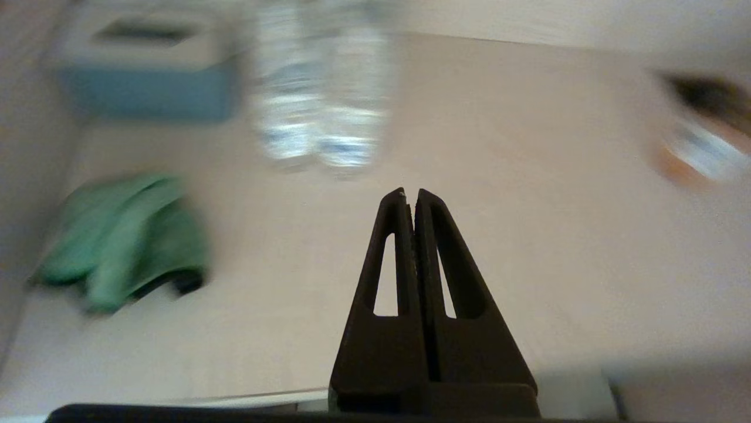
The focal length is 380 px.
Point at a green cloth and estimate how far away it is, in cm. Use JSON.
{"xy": [131, 238], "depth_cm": 32.4}
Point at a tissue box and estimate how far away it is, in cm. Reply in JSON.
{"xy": [144, 63], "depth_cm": 38.5}
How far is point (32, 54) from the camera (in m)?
0.351
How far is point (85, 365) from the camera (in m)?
0.332
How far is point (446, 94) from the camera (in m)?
0.569
